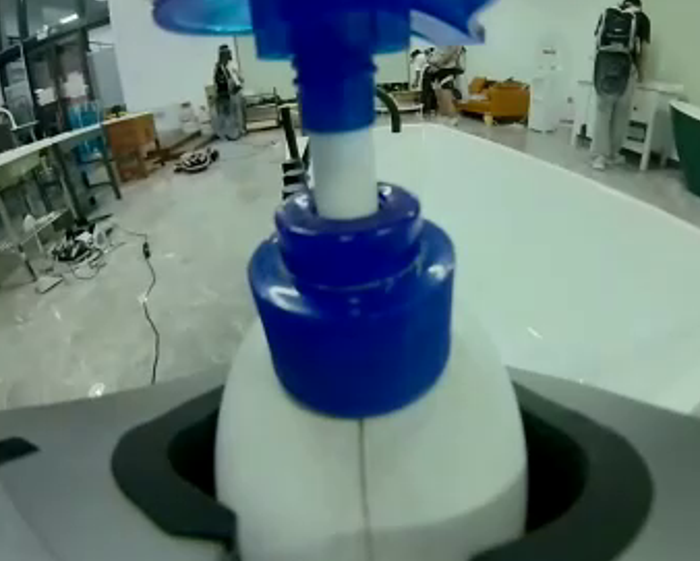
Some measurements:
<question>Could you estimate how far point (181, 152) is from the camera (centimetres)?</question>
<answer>It's 405.6 centimetres away.</answer>
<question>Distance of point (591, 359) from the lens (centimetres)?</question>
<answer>I'd say 70.2 centimetres.</answer>
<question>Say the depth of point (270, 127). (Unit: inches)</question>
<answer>It's roughly 213.1 inches from the lens.</answer>
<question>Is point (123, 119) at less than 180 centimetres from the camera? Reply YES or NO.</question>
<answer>NO</answer>
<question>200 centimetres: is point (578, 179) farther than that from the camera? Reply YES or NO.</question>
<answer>NO</answer>
